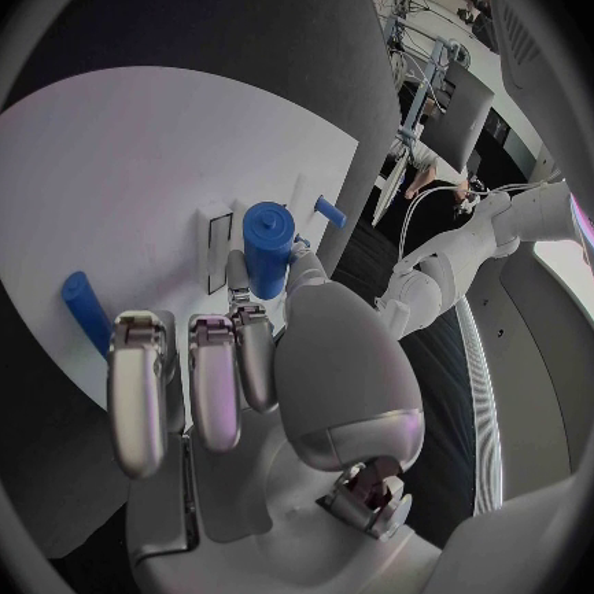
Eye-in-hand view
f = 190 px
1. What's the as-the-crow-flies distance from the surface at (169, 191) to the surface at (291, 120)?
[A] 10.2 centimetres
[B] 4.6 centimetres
[A] 10.2 centimetres
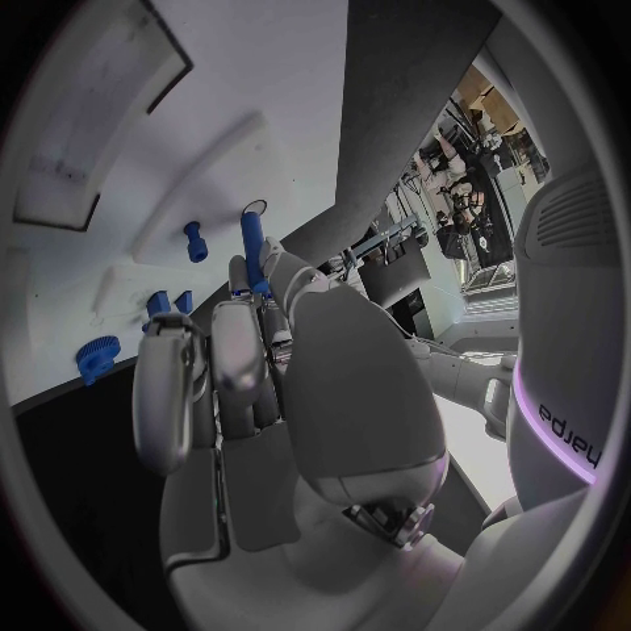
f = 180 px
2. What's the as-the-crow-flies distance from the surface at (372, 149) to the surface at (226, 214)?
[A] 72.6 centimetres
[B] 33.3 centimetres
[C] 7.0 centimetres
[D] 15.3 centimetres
[D] 15.3 centimetres
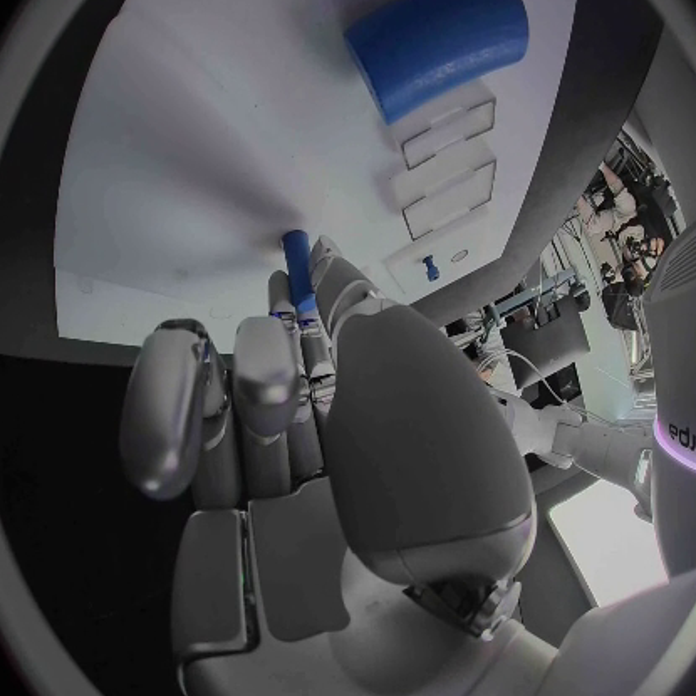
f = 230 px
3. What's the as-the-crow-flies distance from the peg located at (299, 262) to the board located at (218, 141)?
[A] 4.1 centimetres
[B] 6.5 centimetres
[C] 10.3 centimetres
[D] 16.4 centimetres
[B] 6.5 centimetres
